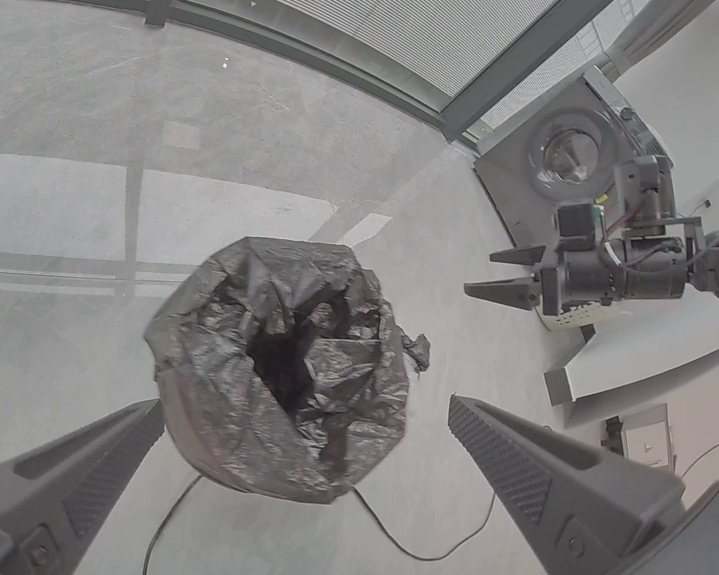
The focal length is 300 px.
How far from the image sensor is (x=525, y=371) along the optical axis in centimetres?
106.9

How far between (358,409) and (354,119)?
3.313 feet

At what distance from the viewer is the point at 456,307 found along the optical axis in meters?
0.916

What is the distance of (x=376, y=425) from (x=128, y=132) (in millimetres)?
659

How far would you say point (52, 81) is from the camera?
34.0cm

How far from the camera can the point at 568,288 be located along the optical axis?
272mm

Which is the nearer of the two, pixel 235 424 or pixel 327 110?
pixel 235 424

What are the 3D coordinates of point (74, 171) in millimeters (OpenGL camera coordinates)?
(-483, 192, -352)

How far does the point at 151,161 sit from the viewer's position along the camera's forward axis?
0.459 metres

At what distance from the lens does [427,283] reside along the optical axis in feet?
2.828

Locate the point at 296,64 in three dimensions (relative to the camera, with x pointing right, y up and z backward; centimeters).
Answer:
(-20.7, 83.2, -93.7)

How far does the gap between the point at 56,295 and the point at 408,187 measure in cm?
100.7

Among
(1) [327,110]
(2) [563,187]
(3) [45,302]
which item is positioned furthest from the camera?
(2) [563,187]

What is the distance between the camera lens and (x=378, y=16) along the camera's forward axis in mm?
921

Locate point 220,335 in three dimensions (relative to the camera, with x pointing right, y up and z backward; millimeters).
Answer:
(-101, -38, -208)

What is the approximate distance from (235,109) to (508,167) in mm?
1351

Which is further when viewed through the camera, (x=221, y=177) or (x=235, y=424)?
(x=221, y=177)

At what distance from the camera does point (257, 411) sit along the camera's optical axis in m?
0.209

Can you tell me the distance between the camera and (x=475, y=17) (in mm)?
1006

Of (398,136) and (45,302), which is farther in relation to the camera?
(398,136)

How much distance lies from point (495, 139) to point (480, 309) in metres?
1.169

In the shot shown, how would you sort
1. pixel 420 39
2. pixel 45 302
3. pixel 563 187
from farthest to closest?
pixel 563 187
pixel 420 39
pixel 45 302

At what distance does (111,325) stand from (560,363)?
61.56 inches
